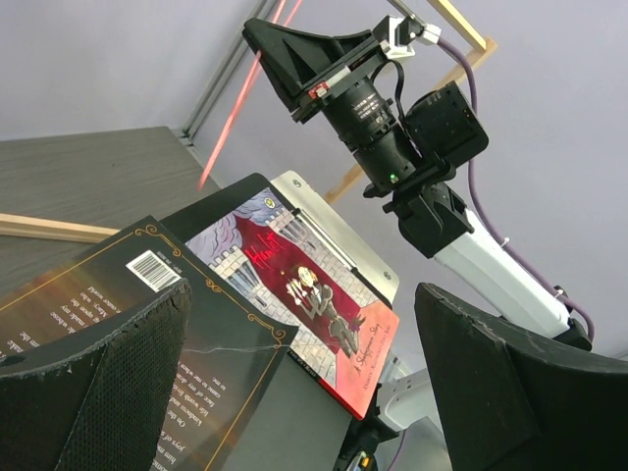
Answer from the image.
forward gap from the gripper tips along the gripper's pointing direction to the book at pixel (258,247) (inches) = 5.2
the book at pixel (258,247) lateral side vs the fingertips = left
